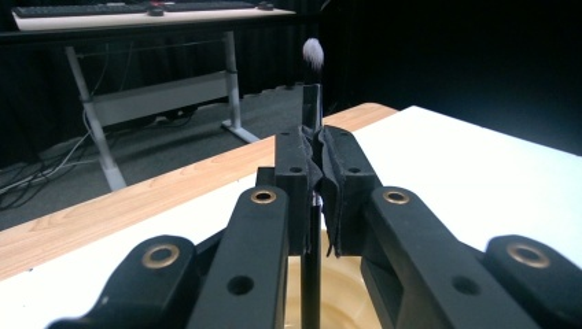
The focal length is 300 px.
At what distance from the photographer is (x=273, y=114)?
86.08 inches

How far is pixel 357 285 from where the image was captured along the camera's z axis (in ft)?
0.535

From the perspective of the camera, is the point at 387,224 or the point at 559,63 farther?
the point at 559,63

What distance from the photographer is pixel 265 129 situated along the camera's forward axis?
1.968 m

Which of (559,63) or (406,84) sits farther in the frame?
(406,84)

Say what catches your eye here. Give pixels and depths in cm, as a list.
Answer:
- thin black brush (312, 117): 12.2 cm

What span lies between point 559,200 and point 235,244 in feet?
1.377

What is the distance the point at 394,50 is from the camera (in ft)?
4.115

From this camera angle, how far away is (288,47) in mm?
2489

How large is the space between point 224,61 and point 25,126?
1.090m

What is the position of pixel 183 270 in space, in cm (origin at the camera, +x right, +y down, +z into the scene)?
(-2.0, 2.1, 5.7)

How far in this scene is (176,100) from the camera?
5.431 feet

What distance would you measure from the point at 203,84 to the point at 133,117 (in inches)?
16.49

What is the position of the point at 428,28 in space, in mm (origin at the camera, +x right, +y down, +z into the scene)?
(516, -503, 1093)

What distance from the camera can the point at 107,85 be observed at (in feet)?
4.870

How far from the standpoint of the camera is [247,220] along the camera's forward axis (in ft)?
0.223

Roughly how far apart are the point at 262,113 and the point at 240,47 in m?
0.517
